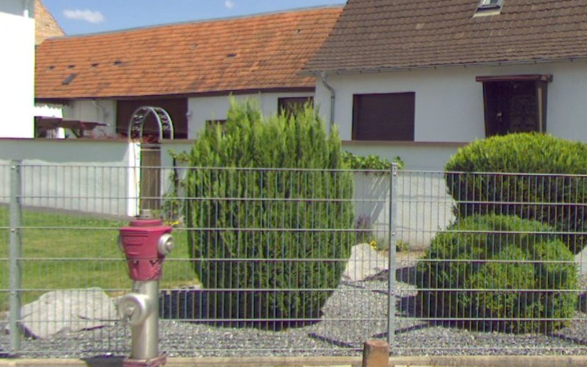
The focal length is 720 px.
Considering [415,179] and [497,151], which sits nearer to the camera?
[497,151]

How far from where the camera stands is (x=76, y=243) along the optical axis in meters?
10.2

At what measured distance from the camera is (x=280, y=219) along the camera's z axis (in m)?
5.64

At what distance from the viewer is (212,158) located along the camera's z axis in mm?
5894

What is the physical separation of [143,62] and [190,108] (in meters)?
4.09

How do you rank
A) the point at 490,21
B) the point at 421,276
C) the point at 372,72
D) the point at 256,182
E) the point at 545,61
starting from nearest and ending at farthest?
1. the point at 256,182
2. the point at 421,276
3. the point at 545,61
4. the point at 490,21
5. the point at 372,72

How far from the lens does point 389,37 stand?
16.8 meters

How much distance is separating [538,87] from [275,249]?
9.13 meters

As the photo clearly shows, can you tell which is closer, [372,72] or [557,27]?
[557,27]

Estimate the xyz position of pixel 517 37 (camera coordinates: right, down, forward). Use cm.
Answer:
(461, -289, 1422)

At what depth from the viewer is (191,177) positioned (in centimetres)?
598

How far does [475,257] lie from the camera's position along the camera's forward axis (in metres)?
5.06

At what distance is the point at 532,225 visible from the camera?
6.04m

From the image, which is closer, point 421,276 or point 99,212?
point 421,276

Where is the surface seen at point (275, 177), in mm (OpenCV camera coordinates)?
(-121, -46, 5659)

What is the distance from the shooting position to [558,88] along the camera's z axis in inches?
527

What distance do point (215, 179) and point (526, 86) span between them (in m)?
9.99

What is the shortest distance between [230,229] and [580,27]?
34.2 feet

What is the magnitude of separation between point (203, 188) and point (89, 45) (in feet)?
90.1

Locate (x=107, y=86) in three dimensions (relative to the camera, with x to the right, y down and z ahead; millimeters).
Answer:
(-6705, -3431, 27680)

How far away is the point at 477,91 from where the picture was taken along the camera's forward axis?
14.6 metres

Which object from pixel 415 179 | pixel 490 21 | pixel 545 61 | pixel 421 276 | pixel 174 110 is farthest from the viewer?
pixel 174 110

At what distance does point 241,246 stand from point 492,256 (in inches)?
80.8
